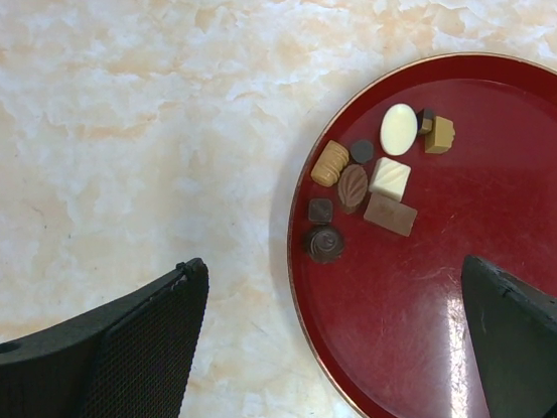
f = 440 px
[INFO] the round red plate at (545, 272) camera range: 31.8 cm.
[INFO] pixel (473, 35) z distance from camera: 35.2 cm.
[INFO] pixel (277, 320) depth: 31.8 cm.
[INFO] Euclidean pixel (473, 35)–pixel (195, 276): 33.2 cm.
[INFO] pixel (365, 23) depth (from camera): 35.4 cm.
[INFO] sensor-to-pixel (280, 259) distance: 32.4 cm.
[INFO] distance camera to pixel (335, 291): 31.8 cm.
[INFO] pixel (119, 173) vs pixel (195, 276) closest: Pixel (195, 276).
